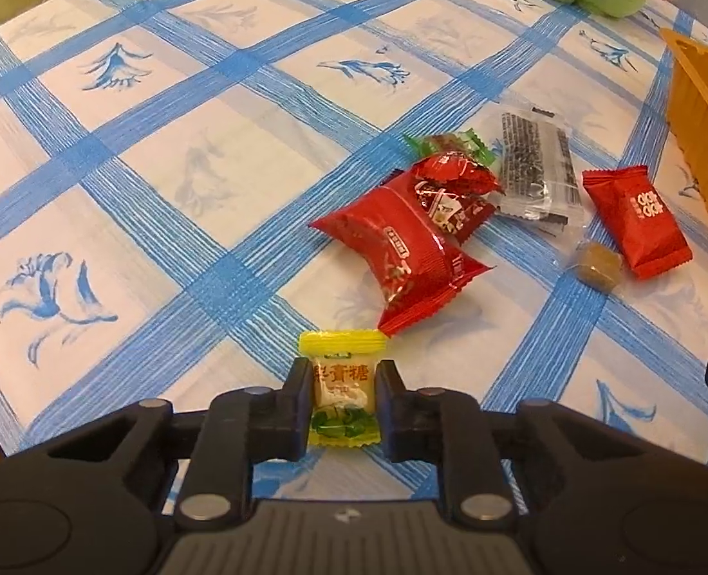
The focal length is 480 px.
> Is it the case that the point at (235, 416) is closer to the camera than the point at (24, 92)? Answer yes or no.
yes
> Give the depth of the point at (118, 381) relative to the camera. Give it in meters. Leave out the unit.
0.164
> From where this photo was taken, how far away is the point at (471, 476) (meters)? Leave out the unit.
0.070
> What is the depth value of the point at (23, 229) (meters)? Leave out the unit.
0.190
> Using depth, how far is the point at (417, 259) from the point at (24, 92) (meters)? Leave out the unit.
0.271
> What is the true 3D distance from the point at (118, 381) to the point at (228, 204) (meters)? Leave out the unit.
0.095
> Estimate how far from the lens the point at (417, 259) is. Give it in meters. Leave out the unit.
0.174
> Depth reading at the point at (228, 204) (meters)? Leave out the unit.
0.214
